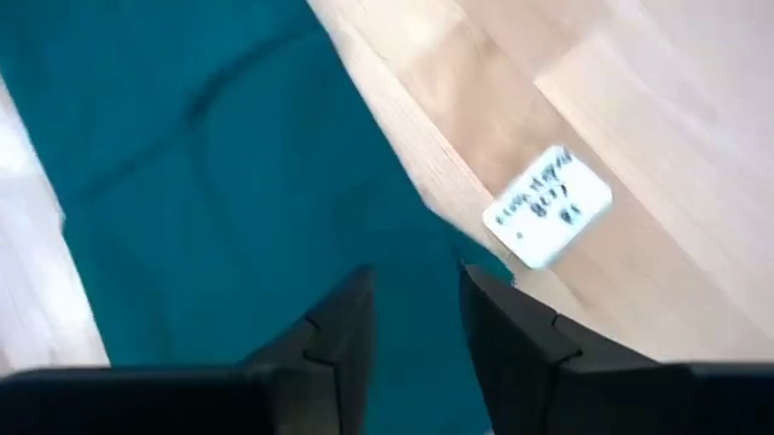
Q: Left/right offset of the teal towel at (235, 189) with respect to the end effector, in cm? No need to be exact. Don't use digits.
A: left: ten centimetres
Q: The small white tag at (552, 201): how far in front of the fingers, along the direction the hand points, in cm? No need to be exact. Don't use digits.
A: eight centimetres
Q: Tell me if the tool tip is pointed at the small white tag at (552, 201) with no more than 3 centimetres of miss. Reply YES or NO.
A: NO
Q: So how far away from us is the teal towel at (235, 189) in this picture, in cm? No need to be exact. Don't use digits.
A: twenty-two centimetres
